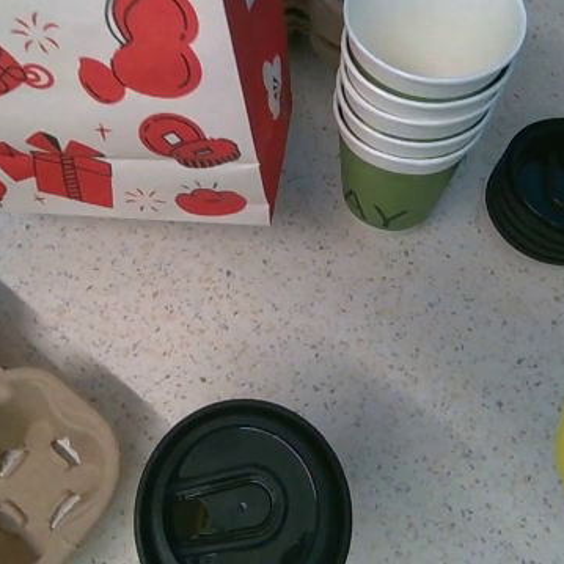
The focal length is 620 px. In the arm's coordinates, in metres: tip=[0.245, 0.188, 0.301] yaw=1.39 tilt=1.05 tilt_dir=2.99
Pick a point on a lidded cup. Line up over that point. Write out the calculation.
Lidded cup: at (244, 489)
Where the gripper would land: (279, 532)
Error right in the image: about -0.014 m
Error up in the image: about 0.016 m
Image right, in the arm's axes = (cos(yaw), sin(yaw)) = (cos(1.39), sin(1.39)) = (0.180, 0.984)
Image up, in the arm's axes = (-sin(yaw), cos(yaw)) = (-0.984, 0.180)
Move = error right * image right + error up * image up = -0.014 * (0.180, 0.984) + 0.016 * (-0.984, 0.180) = (-0.018, -0.011) m
New position = tip + move = (0.245, 0.188) + (-0.018, -0.011) = (0.227, 0.177) m
Distance to move = sqrt((-0.018)^2 + (-0.011)^2) = 0.021 m
Lined up before moving (within 0.02 m)? 0.021 >= 0.02, so no
